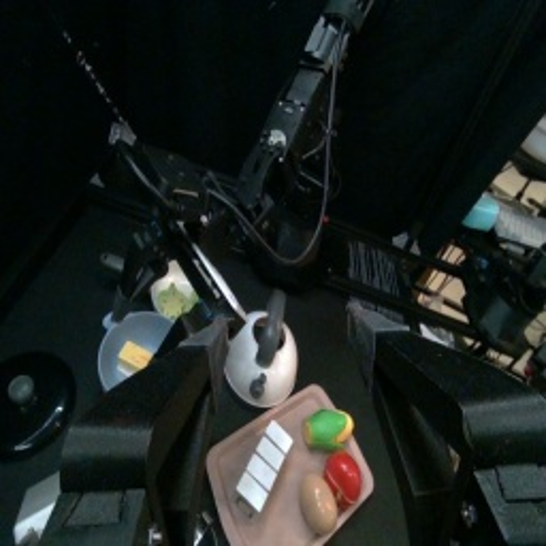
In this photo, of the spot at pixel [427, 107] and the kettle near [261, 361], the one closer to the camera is the kettle near [261, 361].
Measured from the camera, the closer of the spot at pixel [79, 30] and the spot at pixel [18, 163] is the spot at pixel [18, 163].
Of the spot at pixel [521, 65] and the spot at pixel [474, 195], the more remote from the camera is the spot at pixel [474, 195].
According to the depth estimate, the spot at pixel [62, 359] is 472 mm from the camera.
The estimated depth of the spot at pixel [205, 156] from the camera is 840 mm.
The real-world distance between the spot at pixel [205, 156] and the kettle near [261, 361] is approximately 503 mm.
